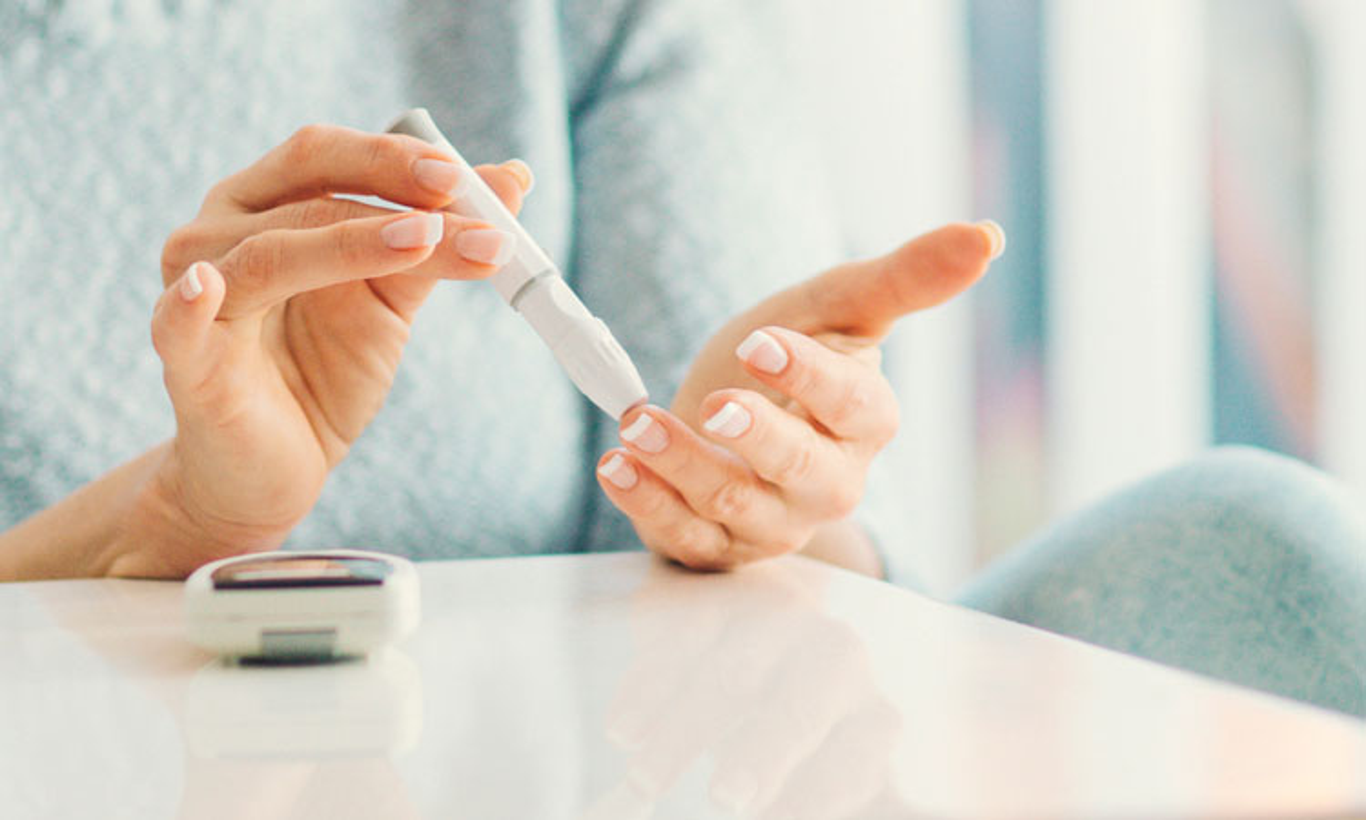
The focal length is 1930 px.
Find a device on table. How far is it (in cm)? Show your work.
Location: (301, 604)
Edges: (186, 609), (416, 598)
Span in pixels = √((416 - 186)² + (609 - 598)²) = 230 px
Actual span ≈ 5.3 cm
Depth = focal length × actual span / span in pixels = 1930 × 5.3 / 230 = 44.5 cm
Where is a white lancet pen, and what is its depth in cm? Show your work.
Location: (543, 290)
Edges: (408, 112), (631, 407)
Span in pixels = √((631 - 408)² + (407 - 112)²) = 370 px
Actual span ≈ 10.4 cm
Depth = focal length × actual span / span in pixels = 1930 × 10.4 / 370 = 54.2 cm
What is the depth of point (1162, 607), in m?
0.628
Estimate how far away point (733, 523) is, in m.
0.565
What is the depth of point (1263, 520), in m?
0.608
